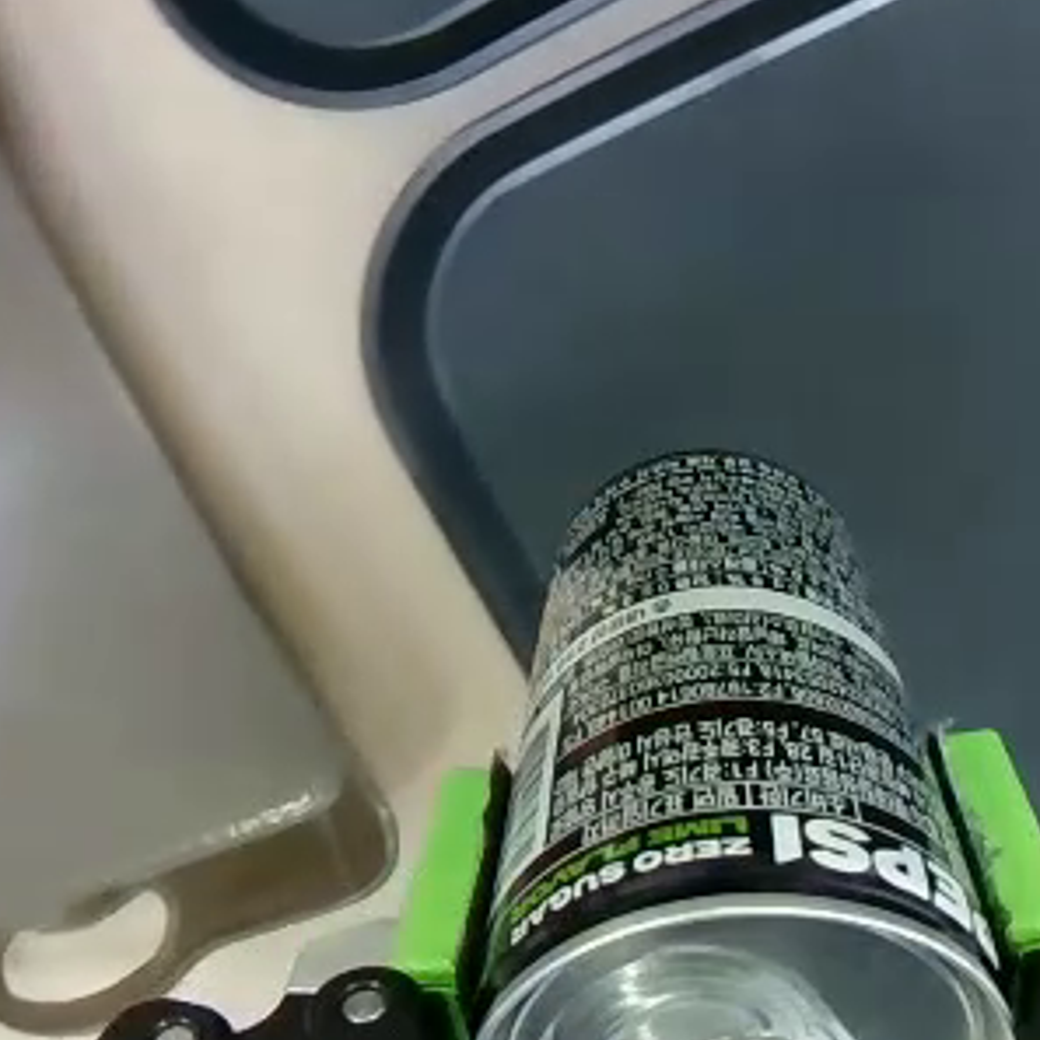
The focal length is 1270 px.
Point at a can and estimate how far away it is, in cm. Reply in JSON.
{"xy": [744, 1024], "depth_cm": 10.2}
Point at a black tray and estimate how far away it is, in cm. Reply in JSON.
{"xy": [978, 225], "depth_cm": 29.7}
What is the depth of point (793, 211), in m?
0.299
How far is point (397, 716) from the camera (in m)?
0.351
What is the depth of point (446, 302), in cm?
31.1
